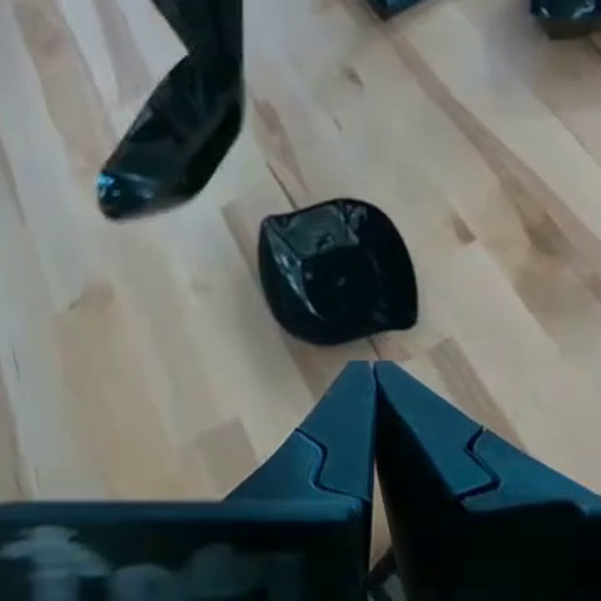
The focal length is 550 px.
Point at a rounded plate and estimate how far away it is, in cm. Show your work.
Position in the image: (338, 272)
Edges: (263, 287), (410, 255)
Apparent span = sqrt((410 - 263)^2 + (287 - 255)^2) = 150 px
Actual span: about 8.5 cm
Distance from the camera = focal length * actual span / apparent span = 550 * 8.5 / 150 = 31.2 cm
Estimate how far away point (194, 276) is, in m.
0.355
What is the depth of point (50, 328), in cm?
36.1
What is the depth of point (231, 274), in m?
0.350
